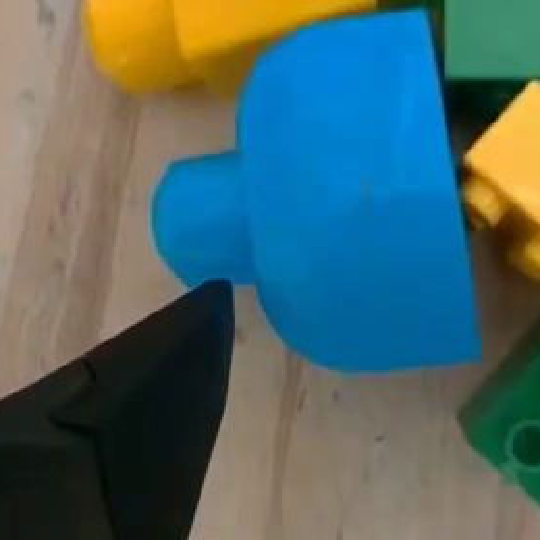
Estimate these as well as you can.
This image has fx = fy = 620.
The camera sees the blue plastic brick seen at (313, 215) at a depth of 4 inches.
The blue plastic brick seen at (313, 215) is approximately 2 inches in width.
